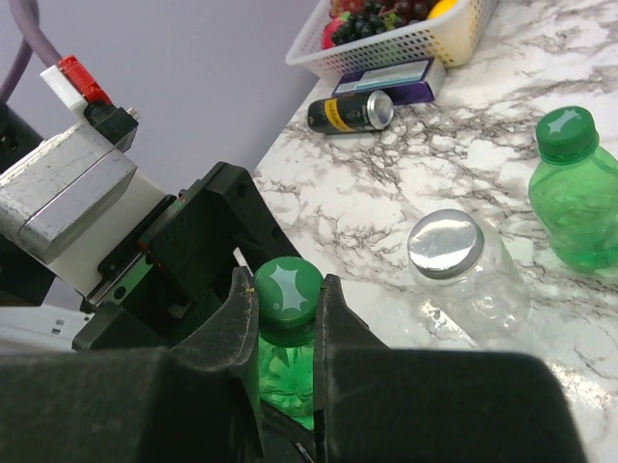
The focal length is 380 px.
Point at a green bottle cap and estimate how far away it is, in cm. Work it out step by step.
Location: (567, 135)
Edge pixels: (561, 108), (572, 163)
Apparent span = sqrt((572 - 561)^2 + (163 - 108)^2) = 56 px
Actual span: about 3.4 cm
Depth = focal length * actual span / apparent span = 380 * 3.4 / 56 = 23.1 cm
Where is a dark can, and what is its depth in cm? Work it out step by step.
Location: (361, 111)
Edge pixels: (348, 96), (352, 131)
Apparent span = sqrt((352 - 348)^2 + (131 - 96)^2) = 35 px
Actual span: about 5.3 cm
Depth = focal length * actual span / apparent span = 380 * 5.3 / 35 = 57.5 cm
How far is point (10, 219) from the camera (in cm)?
11.0
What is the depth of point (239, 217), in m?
0.190
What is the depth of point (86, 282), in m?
0.160
